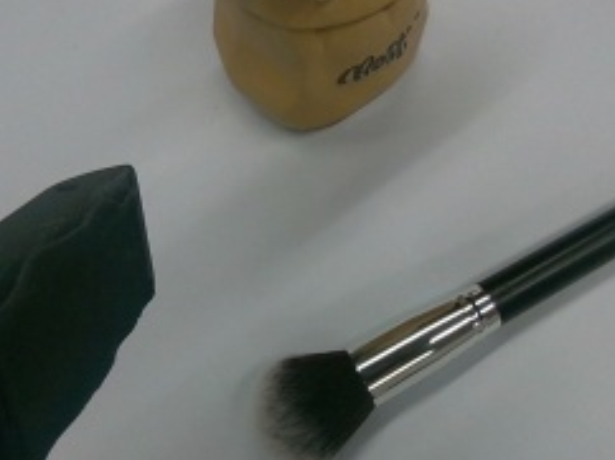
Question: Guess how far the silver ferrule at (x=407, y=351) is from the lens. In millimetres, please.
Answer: about 178 millimetres

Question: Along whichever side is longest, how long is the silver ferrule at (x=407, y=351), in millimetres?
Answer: about 50 millimetres

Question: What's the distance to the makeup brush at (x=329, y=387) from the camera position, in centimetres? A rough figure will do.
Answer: about 17 centimetres

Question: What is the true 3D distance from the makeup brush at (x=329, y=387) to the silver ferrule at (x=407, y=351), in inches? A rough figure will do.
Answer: about 1 inch

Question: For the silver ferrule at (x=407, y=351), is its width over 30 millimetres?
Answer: no

